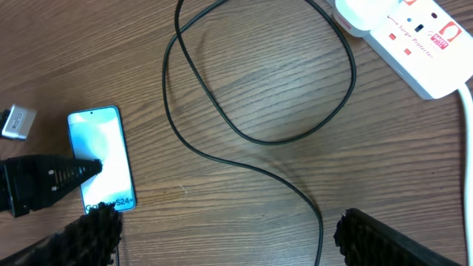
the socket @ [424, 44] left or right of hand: right
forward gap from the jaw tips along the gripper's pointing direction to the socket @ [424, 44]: 189 mm
